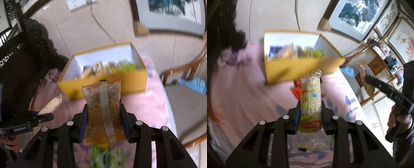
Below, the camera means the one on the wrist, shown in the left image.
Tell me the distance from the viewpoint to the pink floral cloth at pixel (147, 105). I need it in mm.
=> 290 millimetres.
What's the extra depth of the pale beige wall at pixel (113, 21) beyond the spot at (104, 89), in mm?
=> 308 millimetres.
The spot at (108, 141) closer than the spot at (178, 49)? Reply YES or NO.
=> YES.
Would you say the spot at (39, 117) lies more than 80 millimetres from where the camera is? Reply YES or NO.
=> YES.
